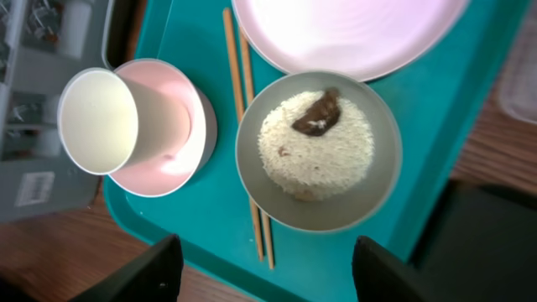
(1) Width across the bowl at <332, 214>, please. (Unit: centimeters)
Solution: 12.2
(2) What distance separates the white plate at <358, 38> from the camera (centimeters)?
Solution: 22.2
